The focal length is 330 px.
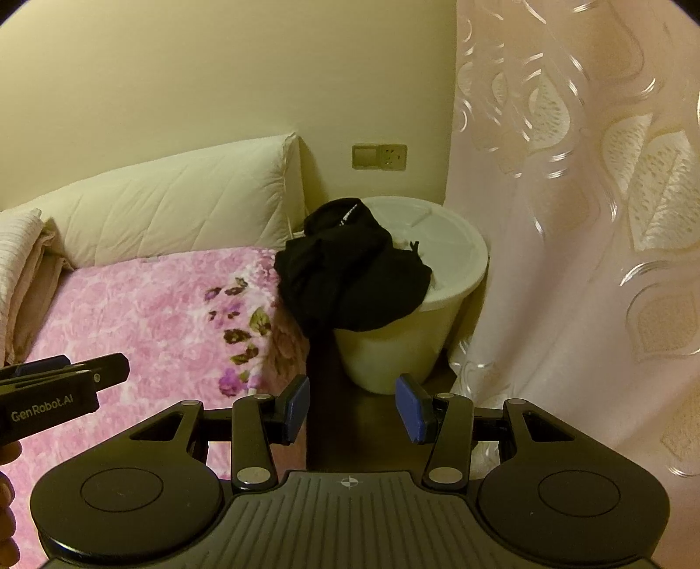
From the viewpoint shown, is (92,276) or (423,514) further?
(92,276)

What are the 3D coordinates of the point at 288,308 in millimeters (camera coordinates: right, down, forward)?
(-167, 11, 873)

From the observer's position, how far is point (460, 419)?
0.08 m

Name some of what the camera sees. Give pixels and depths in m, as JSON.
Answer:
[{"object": "bed", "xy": [145, 315], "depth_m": 0.780}, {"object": "black garment", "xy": [350, 272], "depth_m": 0.833}, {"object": "lidded white bin", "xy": [446, 258], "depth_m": 0.880}]

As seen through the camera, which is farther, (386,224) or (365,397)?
(365,397)

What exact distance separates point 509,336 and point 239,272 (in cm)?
71.1

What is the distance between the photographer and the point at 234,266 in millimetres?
885

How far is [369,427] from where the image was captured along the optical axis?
116.9 centimetres

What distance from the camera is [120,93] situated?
766mm

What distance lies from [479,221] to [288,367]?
623mm

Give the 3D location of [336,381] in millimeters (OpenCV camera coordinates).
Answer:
(-54, 315, 1310)

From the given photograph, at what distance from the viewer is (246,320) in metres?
0.75

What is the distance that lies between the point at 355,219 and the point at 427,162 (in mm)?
448

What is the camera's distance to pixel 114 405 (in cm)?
58.6

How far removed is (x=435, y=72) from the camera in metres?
0.87

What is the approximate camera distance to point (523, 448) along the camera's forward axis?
0.06 m

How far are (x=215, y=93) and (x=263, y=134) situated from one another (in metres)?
0.23

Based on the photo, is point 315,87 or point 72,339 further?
point 315,87
